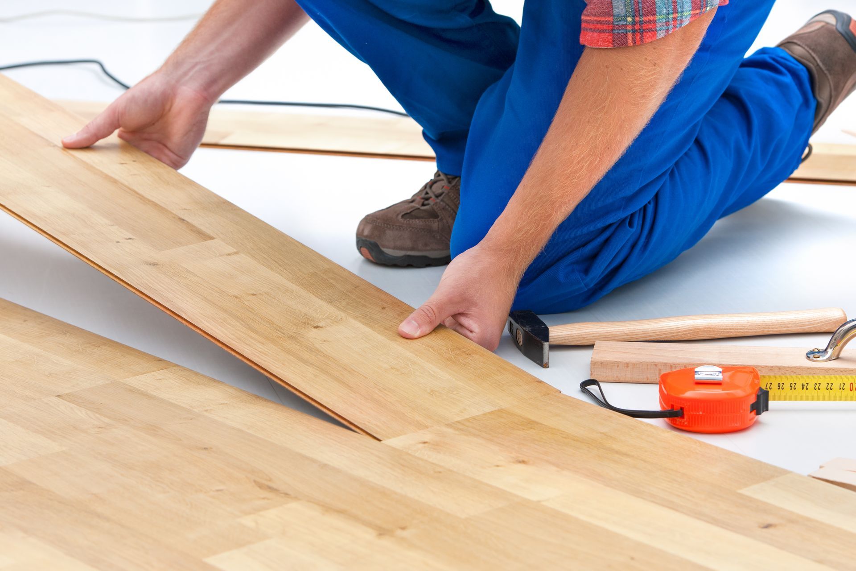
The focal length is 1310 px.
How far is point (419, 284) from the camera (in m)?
1.29
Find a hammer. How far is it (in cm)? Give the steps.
Pixel: (665, 328)
Opposite edges: (511, 336), (845, 317)
Size in pixels = √((845 - 511)² + (336 - 317)²) = 335 px
Actual size ≈ 29.0 cm
Depth = focal length · actual size / size in pixels = 1310 · 29.0 / 335 = 113.4 cm
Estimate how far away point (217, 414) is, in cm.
97.3
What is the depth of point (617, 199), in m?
1.17
